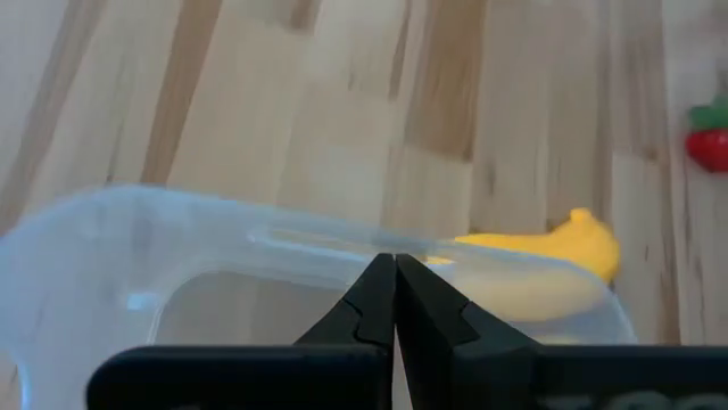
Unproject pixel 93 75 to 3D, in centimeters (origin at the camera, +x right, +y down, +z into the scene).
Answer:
(-11.5, -5.6, 15.4)

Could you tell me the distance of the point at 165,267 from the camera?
0.145 m

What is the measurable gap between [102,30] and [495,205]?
19.8 cm

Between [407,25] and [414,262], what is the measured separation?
15.4 cm

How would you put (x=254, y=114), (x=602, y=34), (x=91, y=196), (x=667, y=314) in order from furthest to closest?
(x=602, y=34) → (x=667, y=314) → (x=254, y=114) → (x=91, y=196)

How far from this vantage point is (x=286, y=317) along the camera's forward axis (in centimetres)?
15.2

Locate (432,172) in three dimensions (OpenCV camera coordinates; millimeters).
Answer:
(33, -18, 183)

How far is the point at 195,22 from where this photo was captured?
0.170m

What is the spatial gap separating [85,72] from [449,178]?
6.62 inches

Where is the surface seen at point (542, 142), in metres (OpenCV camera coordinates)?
(0.098, -0.036, 0.205)

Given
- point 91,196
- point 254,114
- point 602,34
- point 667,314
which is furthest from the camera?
point 602,34

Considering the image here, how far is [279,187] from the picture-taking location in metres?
0.162

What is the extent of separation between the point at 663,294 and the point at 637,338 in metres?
0.033

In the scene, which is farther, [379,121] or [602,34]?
[602,34]

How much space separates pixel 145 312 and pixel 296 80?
119mm

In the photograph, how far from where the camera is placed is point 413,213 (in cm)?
17.5

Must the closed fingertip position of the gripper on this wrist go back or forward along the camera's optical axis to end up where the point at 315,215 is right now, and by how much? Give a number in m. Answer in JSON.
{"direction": "forward", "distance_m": 0.054}

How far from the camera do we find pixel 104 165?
147 mm

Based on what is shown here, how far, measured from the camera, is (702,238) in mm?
217

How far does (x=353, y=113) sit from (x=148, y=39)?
0.097 meters

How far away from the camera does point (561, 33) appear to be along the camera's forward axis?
229 mm

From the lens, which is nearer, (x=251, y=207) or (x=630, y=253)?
(x=251, y=207)

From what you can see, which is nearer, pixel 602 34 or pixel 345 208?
pixel 345 208

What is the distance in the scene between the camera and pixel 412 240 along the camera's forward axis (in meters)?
0.169

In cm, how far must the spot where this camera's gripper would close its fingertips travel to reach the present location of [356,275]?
5.6

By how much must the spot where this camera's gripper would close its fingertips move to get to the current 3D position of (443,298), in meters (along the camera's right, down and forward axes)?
(0.005, -0.001, -0.034)

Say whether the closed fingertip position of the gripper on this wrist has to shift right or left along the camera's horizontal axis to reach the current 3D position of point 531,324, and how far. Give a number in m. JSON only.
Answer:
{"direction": "right", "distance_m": 0.067}
